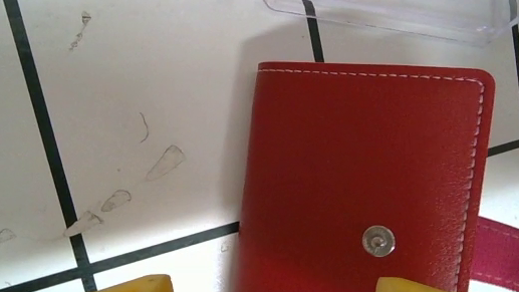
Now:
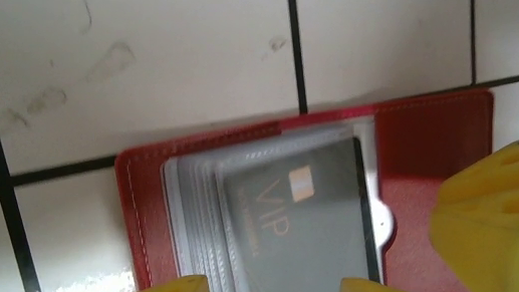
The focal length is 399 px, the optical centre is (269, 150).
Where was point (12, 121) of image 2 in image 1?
[90, 220]
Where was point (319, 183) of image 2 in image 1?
hidden
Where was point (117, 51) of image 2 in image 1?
[170, 153]
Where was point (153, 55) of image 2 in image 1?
[200, 153]
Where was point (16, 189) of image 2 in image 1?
[95, 275]
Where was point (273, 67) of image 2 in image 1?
hidden
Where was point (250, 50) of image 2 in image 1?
hidden
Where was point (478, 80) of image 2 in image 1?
out of view
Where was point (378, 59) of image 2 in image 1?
hidden
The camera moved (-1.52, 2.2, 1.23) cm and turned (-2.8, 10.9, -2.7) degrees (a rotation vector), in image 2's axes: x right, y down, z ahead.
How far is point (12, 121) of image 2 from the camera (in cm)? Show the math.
Match in image 1: (90, 220)
Lens distortion: small
Without the rotation = (90, 220) rotated by (2.8, -10.9, 2.7) degrees = (-12, 196)
Parallax in y = 196 - 121 = 75 px
Pixels from centre = 196 - 150 = 46 px
Depth = (focal length · move down - pixels from centre · move ahead) / parallax = (399 · 2.2 - 46 · 1.23) / 75 = (877.8 - 56.58) / 75 = 821.22 / 75 = 10.9 cm
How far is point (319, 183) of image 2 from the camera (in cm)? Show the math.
Match in image 1: hidden, so can't triangulate
Depth ≈ 14.6 cm
